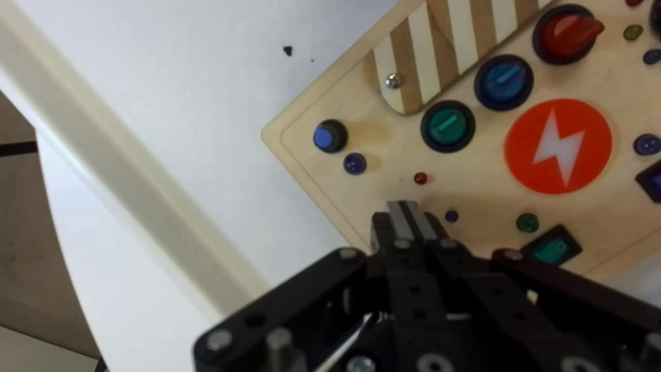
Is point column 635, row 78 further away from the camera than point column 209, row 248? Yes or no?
no
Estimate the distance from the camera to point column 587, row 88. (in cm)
The camera depth at point column 587, row 88 is 15.1 centimeters.
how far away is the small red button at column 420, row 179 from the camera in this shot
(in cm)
Seen from the camera, the small red button at column 420, row 179 lies at a depth of 17.2 centimeters.
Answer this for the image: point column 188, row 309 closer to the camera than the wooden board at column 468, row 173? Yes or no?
no
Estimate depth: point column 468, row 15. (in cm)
In this image, the depth of point column 468, row 15 is roughly 15.1 centimeters.
